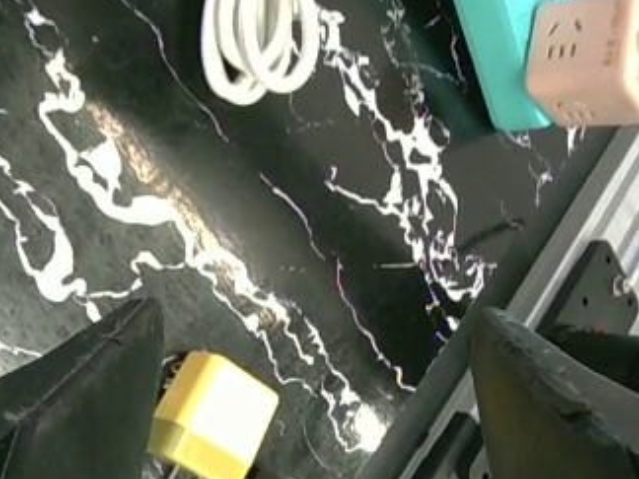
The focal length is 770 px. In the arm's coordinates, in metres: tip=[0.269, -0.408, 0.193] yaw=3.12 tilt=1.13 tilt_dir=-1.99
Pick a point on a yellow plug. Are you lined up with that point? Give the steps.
Yellow plug: pixel (212, 420)
Going straight down, the gripper lands at: (14, 314)
Gap right in the image ≈ 0.071 m
Gap up in the image ≈ -0.040 m
Image right, in the arm's axes = (cos(yaw), sin(yaw)) = (cos(3.12), sin(3.12)) = (-1.000, 0.022)
Image up, in the arm's axes = (-sin(yaw), cos(yaw)) = (-0.022, -1.000)
Move = gap right * image right + gap up * image up = 0.071 * (-1.000, 0.022) + (-0.040) * (-0.022, -1.000) = (-0.070, 0.042) m
Target = tip + move = (0.269, -0.408) + (-0.070, 0.042) = (0.199, -0.366) m
Distance to move = sqrt((-0.070)^2 + 0.042^2) = 0.082 m
Lined up (within 0.02 m)? 0.082 >= 0.02, so no
